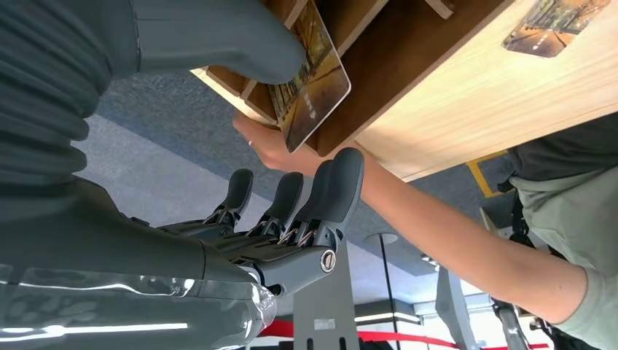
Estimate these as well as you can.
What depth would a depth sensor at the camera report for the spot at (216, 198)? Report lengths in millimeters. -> 1877
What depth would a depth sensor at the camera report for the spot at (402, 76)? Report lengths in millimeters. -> 155
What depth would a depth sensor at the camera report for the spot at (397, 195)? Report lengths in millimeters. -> 403
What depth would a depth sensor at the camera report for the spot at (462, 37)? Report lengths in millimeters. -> 129
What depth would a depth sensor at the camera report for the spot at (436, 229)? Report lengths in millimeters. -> 408
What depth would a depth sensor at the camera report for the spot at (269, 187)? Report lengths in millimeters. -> 1815
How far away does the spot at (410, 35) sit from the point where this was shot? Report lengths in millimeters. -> 158
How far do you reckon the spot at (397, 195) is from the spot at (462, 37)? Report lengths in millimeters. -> 290
